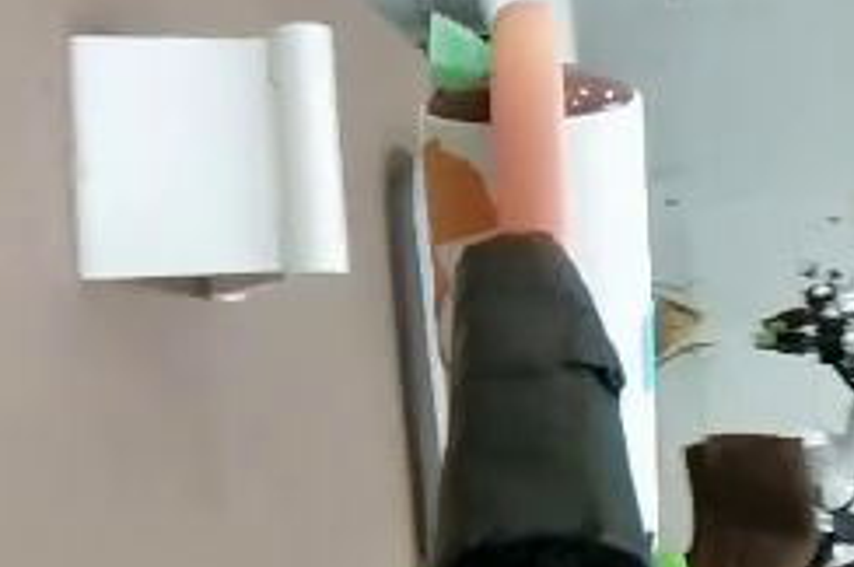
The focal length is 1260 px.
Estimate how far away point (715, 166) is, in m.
4.39
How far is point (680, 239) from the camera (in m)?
4.42
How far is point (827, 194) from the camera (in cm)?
426.2
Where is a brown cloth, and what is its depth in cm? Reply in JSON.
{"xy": [757, 526], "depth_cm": 112.7}
